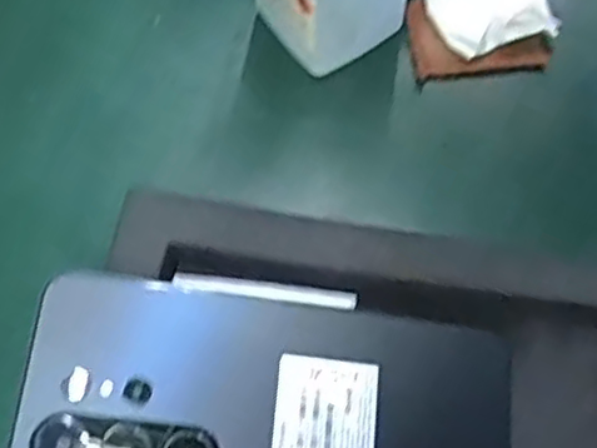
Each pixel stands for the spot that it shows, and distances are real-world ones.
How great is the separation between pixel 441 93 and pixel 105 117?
150 millimetres

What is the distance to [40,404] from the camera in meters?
0.262

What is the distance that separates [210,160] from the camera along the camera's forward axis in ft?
1.171

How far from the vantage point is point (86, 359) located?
270 mm

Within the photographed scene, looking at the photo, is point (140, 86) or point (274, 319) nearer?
point (274, 319)

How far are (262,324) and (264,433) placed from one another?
3.8 centimetres

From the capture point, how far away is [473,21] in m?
0.361

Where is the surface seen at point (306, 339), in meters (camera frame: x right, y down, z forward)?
(0.003, 0.041, 0.283)

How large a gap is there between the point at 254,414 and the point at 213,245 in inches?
2.61

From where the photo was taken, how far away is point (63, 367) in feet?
0.880

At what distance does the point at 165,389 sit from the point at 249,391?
28 mm

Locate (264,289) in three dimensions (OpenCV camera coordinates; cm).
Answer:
(-1.3, 2.6, 31.1)

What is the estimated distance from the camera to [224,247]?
0.300m

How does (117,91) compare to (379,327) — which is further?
(117,91)

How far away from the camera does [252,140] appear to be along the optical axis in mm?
360

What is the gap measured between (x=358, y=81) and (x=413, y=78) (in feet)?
0.082

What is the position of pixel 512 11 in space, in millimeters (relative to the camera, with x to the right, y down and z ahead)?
(98, -97, 361)

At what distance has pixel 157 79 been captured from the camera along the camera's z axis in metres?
0.367

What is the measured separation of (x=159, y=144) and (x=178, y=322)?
0.108m

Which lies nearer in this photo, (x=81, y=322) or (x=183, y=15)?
(x=81, y=322)

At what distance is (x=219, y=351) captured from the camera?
0.277 m
